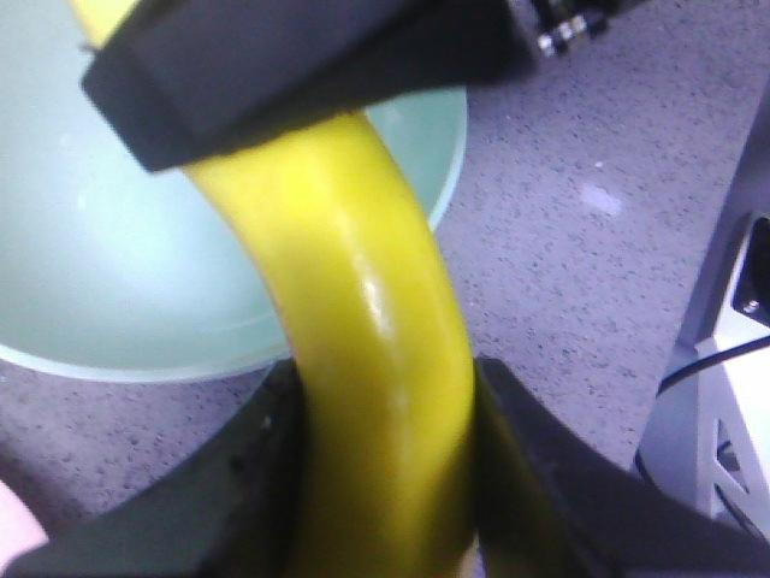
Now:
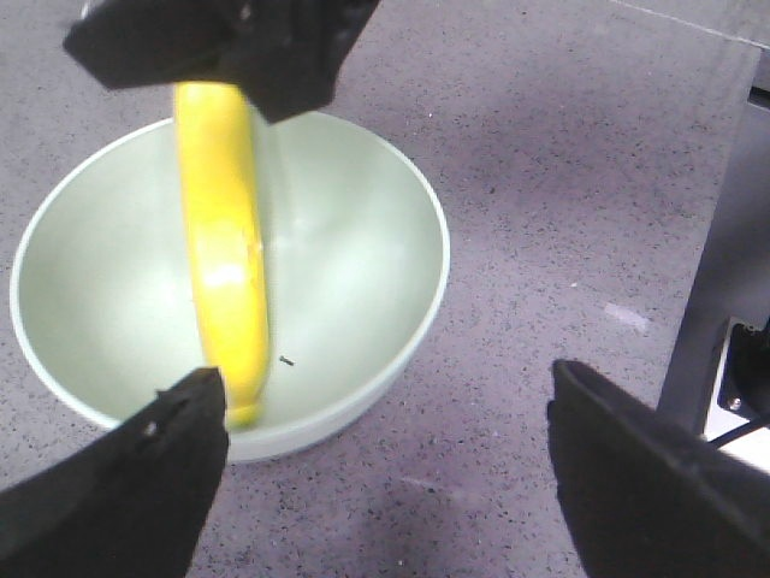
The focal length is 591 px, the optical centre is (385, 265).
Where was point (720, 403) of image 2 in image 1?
[733, 305]
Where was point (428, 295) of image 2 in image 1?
[434, 169]
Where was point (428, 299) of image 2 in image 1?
[434, 174]
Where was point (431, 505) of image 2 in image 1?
hidden
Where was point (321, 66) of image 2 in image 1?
moved
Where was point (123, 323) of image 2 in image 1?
[24, 186]
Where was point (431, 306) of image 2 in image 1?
[439, 184]
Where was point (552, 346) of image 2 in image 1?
[568, 237]
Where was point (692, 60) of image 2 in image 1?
out of view
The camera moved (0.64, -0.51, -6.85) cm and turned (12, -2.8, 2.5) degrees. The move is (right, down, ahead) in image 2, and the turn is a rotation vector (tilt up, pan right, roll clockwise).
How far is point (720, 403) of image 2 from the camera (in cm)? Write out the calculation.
Same point in image 1: (733, 305)
Lens distortion: small
Without the rotation = (733, 305) rotated by (-12, 2.8, -2.5) degrees = (791, 419)
Disparity in x = 791 - 720 = 71 px
Pixels from centre = 791 - 385 = 406 px
Depth = (focal length * move right - pixels from centre * move ahead) / disparity = (591 * 0.64 - 406 * (-6.85)) / 71 = (378.24 - (-2781.1)) / 71 = 3159.34 / 71 = 44.5 cm
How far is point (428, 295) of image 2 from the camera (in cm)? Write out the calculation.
Same point in image 1: (434, 169)
Lens distortion: small
Without the rotation = (434, 169) rotated by (-12, 2.8, -2.5) degrees = (461, 291)
Disparity in x = 461 - 428 = 33 px
Pixels from centre = 461 - 385 = 76 px
Depth = (focal length * move right - pixels from centre * move ahead) / disparity = (591 * 0.64 - 76 * (-6.85)) / 33 = (378.24 - (-520.6)) / 33 = 898.84 / 33 = 27.2 cm
